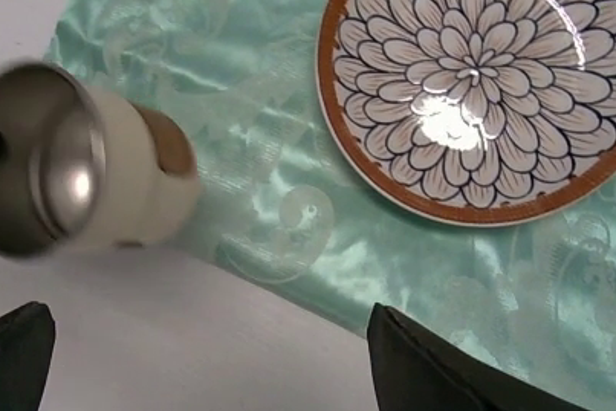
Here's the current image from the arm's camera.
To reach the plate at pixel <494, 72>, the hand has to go right.
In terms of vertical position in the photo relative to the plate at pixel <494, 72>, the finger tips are further down.
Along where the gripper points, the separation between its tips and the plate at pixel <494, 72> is 0.25m.
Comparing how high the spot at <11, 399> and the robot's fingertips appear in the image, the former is lower.
